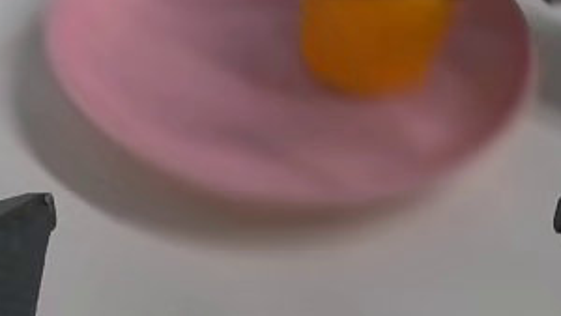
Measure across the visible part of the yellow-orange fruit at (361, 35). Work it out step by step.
Actual size: about 5.5 cm
Edge pixels: (299, 26), (438, 47)
Size in the image = sqrt((438 - 299)^2 + (47 - 26)^2) = 141 px
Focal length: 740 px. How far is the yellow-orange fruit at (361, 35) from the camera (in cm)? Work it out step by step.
Depth = focal length * actual size / size in the image = 740 * 5.5 / 141 = 28.9 cm
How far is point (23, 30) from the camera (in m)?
0.325
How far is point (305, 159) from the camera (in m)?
0.278
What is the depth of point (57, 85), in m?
0.301
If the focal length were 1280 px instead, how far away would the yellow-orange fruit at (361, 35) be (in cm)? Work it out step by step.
Depth = focal length * actual size / size in the image = 1280 * 5.5 / 141 = 49.9 cm
